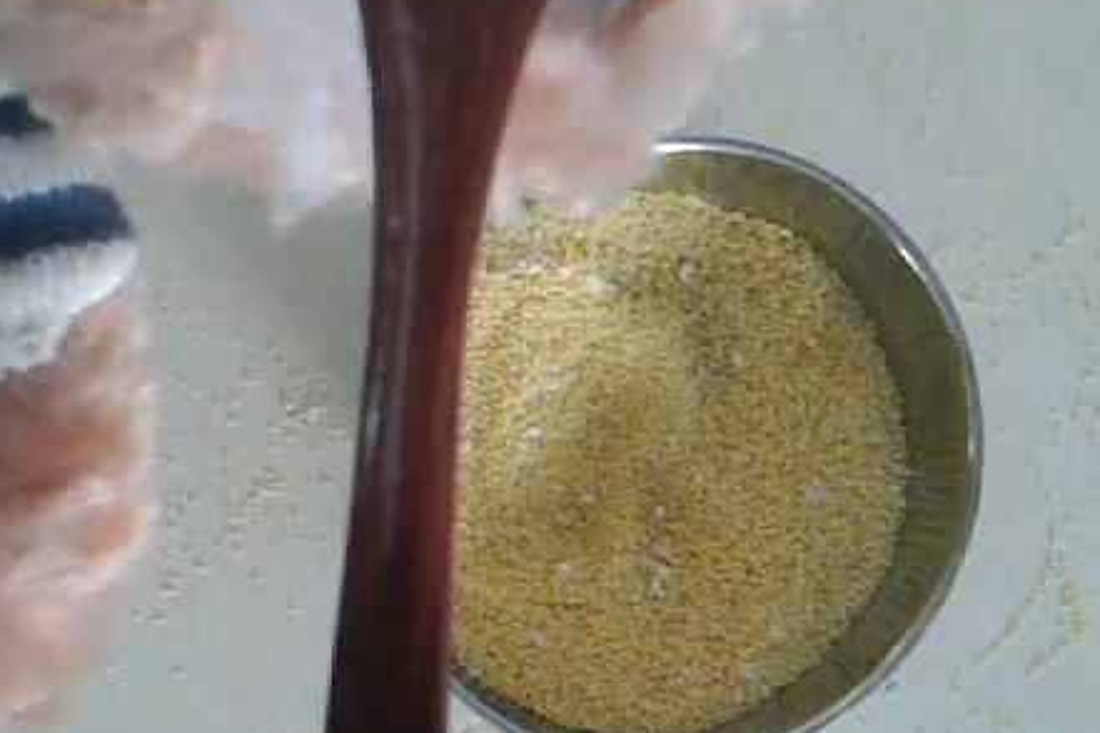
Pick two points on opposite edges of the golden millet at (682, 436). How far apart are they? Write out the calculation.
True size ≈ 12.4 cm
Edge pixels: (675, 730), (688, 197)
Apparent size = √((688 - 675)² + (730 - 197)²) = 533 px
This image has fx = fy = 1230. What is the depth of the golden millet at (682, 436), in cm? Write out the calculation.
Depth = focal length × true size / apparent size = 1230 × 12.4 / 533 = 28.6 cm
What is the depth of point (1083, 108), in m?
0.34
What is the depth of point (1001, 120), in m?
0.34
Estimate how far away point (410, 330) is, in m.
0.11
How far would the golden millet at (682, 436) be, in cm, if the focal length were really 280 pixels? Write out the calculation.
Depth = focal length × true size / apparent size = 280 × 12.4 / 533 = 6.5 cm
